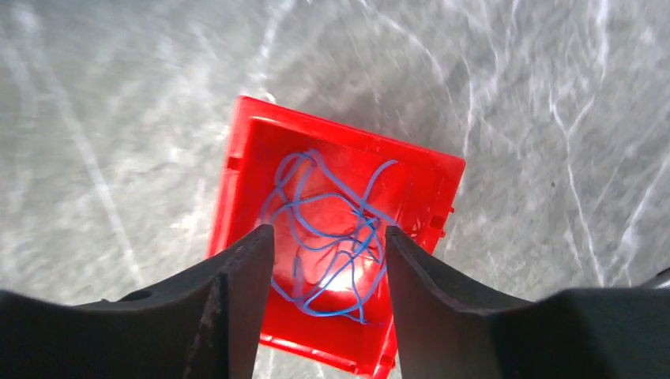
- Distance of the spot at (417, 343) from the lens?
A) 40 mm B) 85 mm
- B
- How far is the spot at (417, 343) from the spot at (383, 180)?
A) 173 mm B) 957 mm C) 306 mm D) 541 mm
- A
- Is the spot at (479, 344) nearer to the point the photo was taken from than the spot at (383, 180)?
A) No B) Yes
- B
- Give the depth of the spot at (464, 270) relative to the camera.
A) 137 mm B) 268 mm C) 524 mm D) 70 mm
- B
